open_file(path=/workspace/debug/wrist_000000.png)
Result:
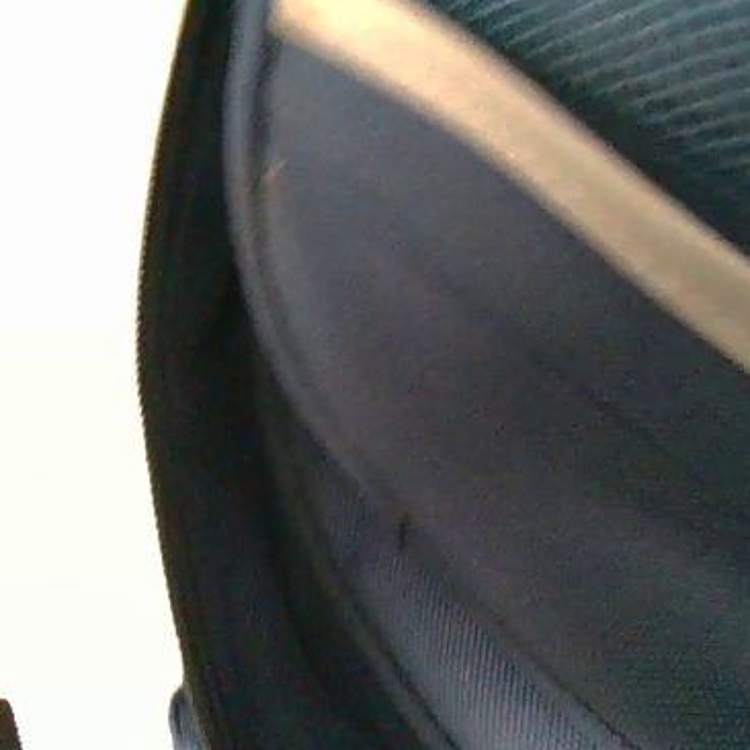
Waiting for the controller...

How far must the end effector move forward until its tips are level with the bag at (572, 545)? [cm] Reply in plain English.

For the fingertips to be even with the bag at (572, 545), the arm must advance 2 centimetres.

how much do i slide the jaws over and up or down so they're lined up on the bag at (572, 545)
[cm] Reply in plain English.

Lining the jaws up with the bag at (572, 545) requires a translation of 2 centimetres right and 1 centimetre up.

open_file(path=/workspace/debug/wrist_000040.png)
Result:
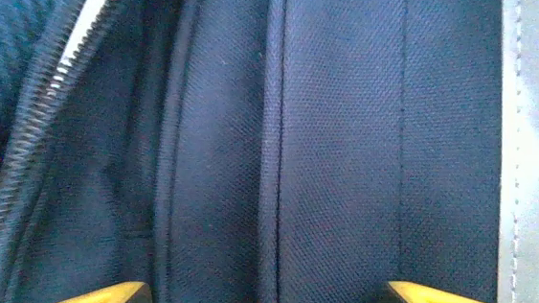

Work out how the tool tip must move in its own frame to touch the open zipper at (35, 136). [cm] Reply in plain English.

Expressed in the hand's own frame, the displacement to the open zipper at (35, 136) is 5 centimetres left, 4 centimetres up and 1 centimetre forward.

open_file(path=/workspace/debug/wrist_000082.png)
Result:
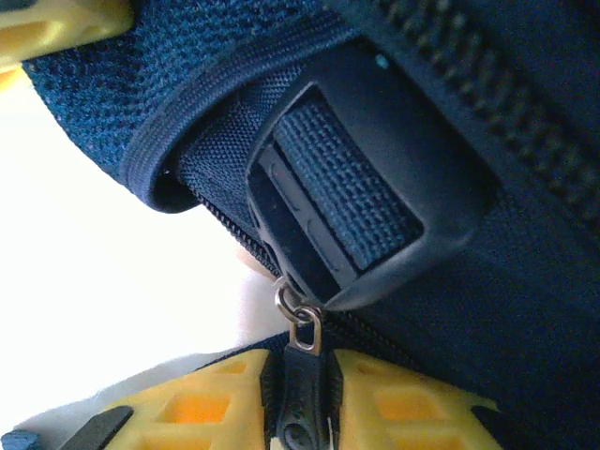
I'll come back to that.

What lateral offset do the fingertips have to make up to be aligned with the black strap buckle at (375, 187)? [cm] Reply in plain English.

The sideways correction needed to align the end effector with the black strap buckle at (375, 187) is 1 centimetre right.

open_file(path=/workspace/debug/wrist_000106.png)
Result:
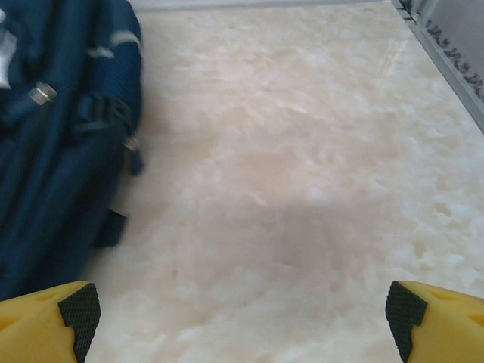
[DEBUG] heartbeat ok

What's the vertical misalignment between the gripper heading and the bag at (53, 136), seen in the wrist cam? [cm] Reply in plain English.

In the wrist view, the vertical jog that puts the tool tip in line with the bag at (53, 136) is 2 centimetres up.

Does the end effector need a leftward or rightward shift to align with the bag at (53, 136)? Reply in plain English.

Horizontally, the bag at (53, 136) is offset from the gripper to the left.

